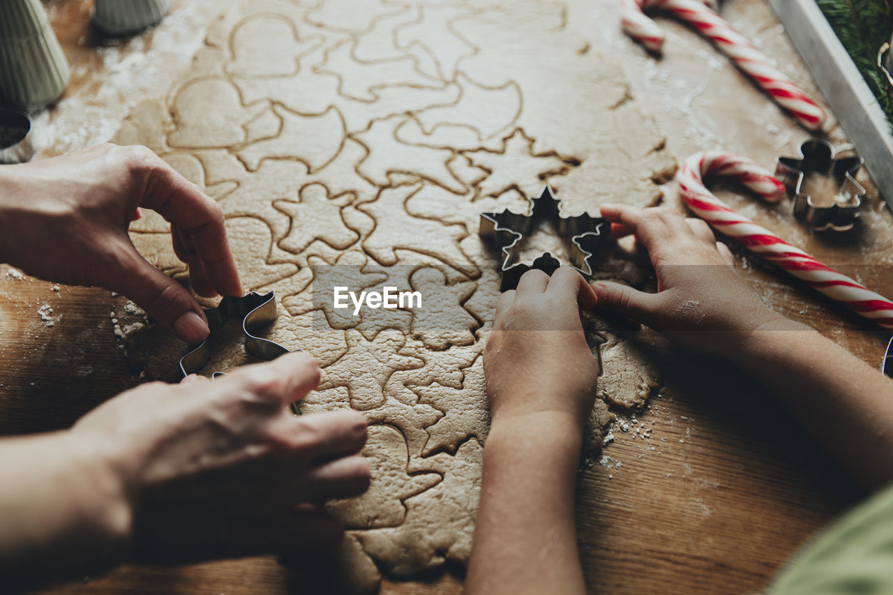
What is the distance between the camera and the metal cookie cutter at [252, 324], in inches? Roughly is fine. 16
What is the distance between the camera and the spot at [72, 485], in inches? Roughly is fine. 11
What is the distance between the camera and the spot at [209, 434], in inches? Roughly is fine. 12
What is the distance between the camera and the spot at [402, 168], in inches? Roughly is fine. 19
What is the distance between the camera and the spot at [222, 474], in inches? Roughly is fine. 12
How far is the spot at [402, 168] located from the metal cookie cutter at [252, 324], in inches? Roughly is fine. 5
